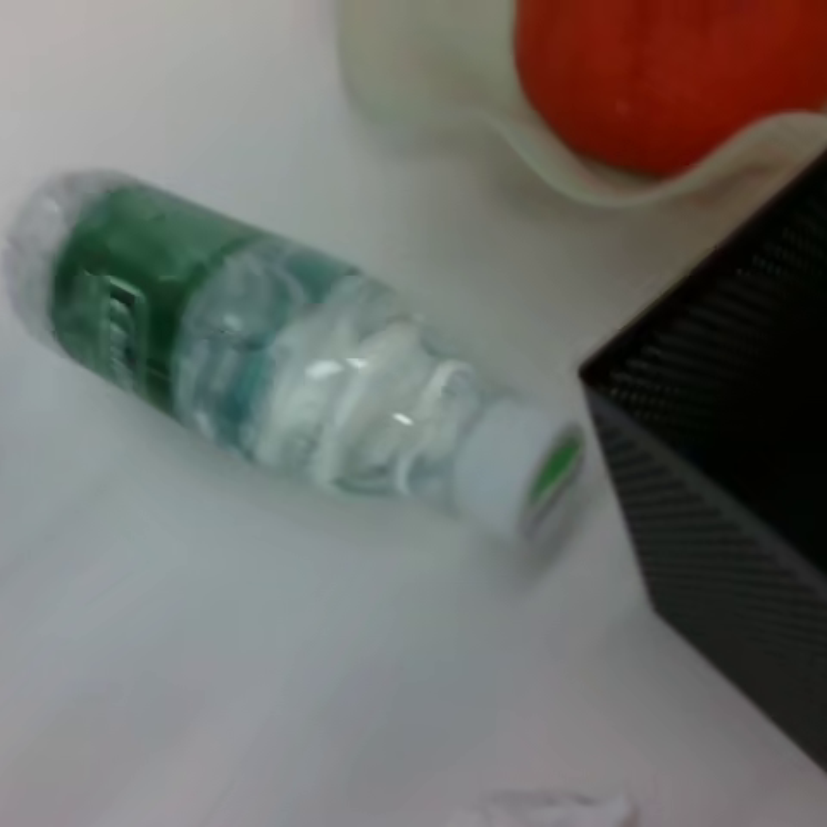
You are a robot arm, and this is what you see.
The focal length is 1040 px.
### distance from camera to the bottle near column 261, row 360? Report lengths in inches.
10.2 in

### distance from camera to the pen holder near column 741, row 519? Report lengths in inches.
5.9 in

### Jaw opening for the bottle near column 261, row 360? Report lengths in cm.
5.7 cm

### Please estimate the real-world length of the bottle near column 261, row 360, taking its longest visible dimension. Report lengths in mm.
179 mm

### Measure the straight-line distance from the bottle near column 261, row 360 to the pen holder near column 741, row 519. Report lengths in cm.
13.4 cm

